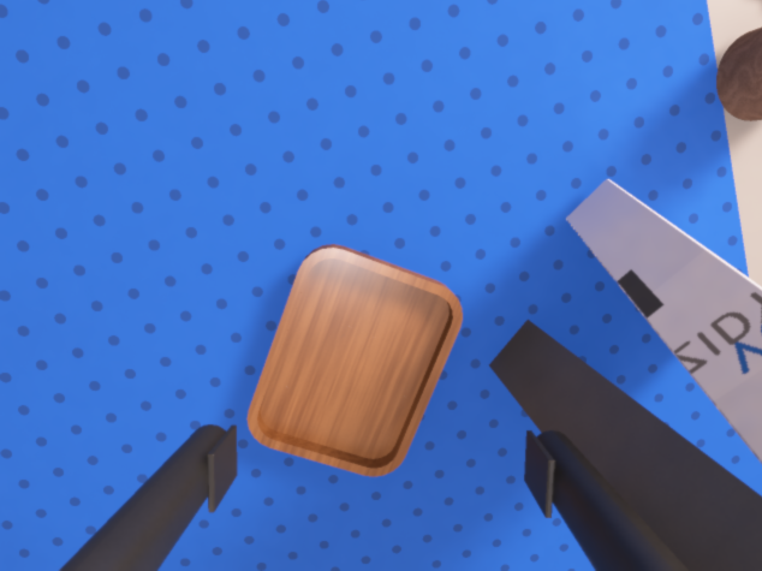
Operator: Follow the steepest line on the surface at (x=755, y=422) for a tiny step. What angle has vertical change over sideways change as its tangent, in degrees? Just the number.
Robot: 90
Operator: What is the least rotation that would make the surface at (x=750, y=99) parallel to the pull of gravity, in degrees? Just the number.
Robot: 0
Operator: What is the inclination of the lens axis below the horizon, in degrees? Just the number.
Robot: 77
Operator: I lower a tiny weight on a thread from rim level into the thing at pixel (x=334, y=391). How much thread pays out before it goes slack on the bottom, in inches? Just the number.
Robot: 0.3
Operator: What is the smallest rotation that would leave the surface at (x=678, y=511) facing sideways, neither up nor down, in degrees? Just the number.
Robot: 0
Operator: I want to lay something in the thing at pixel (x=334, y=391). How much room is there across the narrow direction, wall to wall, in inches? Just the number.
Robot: 2.7
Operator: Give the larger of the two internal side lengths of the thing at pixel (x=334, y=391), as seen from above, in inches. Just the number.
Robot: 3.6
